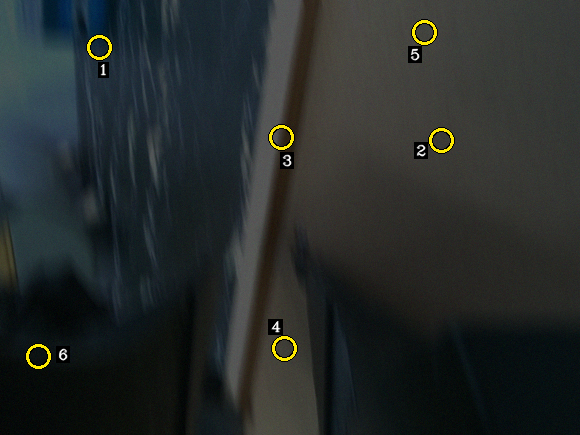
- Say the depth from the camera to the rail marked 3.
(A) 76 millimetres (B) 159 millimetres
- B
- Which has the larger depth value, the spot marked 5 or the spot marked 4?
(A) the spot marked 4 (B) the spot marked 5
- A
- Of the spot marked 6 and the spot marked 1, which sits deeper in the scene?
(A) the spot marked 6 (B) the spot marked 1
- B
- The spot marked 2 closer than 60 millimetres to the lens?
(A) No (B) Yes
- A
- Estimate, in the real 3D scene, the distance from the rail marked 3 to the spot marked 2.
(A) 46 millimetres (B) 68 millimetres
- B
